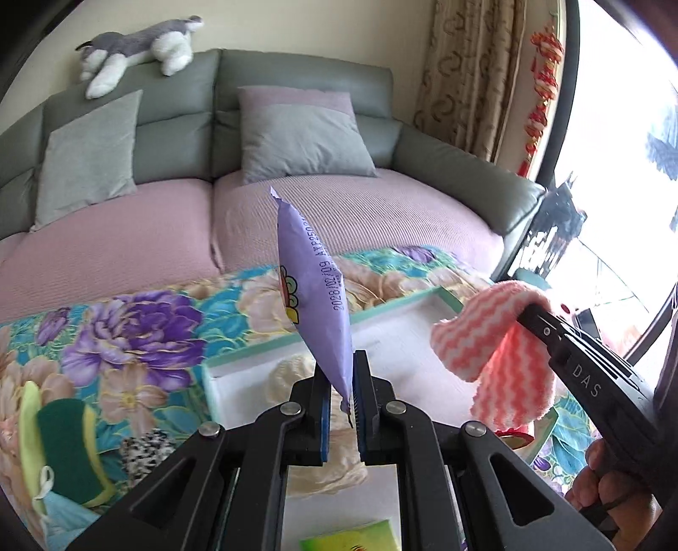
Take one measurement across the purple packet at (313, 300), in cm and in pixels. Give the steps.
Physical size ~ 2.2 cm
Edges: (285, 305), (345, 296)
Size in pixels = sqrt((345 - 285)**2 + (305 - 296)**2) = 61 px
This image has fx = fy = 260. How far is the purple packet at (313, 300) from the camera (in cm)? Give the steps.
Depth = focal length * physical size / size in pixels = 260 * 2.2 / 61 = 9.4 cm
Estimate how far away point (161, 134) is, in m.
0.573
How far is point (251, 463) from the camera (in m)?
0.053
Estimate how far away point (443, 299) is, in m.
0.319
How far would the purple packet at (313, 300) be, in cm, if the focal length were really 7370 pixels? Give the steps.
Depth = focal length * physical size / size in pixels = 7370 * 2.2 / 61 = 265.8 cm
